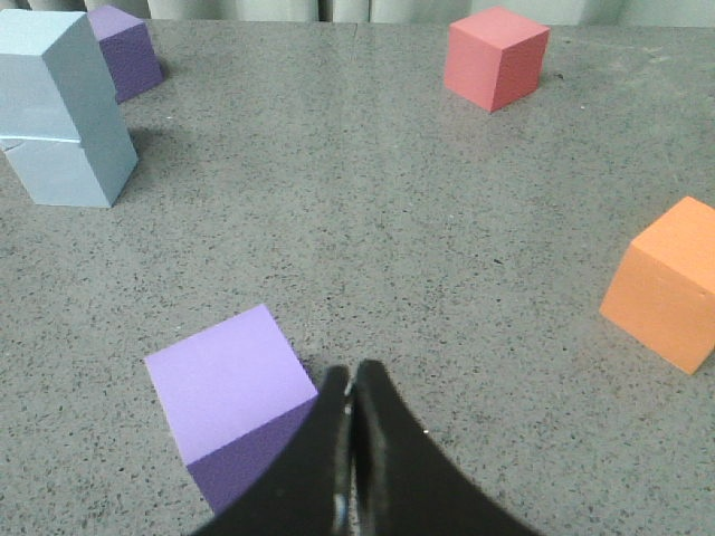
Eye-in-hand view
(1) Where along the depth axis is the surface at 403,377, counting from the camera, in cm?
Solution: Approximately 31.3 centimetres.
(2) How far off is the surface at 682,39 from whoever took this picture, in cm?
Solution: I'd estimate 57.9 centimetres.
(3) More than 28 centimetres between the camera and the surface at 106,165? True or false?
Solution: True
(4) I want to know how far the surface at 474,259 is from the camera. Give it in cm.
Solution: Close to 37.4 centimetres.
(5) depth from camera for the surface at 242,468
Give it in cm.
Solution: That's 24.8 centimetres.
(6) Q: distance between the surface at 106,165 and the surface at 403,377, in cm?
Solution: 26.9 centimetres
